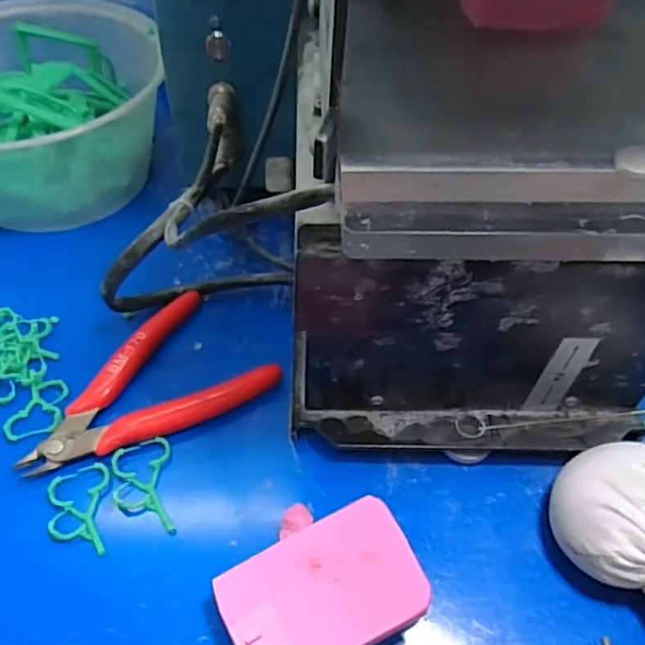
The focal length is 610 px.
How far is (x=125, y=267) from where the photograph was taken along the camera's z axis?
0.28 meters

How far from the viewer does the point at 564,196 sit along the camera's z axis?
0.16m

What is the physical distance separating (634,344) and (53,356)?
10.50 inches

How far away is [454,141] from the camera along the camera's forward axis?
169mm

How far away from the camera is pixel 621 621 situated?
231 millimetres

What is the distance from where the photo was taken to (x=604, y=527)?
0.733 ft

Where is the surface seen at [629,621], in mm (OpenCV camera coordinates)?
(118, 115, 231)

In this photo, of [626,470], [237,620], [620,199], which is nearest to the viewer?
[620,199]

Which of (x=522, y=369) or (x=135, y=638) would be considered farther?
(x=522, y=369)

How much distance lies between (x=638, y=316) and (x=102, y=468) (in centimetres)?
22.6

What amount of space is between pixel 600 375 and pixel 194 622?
0.19 m

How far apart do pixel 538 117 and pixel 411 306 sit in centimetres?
7.0

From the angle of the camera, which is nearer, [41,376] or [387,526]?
[387,526]

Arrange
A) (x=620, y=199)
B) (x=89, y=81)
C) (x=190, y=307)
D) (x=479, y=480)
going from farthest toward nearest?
(x=89, y=81) > (x=190, y=307) > (x=479, y=480) > (x=620, y=199)

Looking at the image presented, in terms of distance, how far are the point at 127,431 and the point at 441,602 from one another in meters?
0.15

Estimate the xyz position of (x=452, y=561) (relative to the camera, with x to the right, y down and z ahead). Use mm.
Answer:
(53, 98, 245)

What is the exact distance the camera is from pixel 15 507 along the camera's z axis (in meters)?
0.25

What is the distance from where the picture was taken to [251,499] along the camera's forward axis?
261 mm

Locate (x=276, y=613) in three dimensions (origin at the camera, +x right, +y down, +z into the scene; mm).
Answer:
(-17, 104, 209)

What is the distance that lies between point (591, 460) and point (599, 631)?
2.55 inches

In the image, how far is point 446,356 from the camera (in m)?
0.25

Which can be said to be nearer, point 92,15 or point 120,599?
point 120,599

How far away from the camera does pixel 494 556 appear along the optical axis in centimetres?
24.7
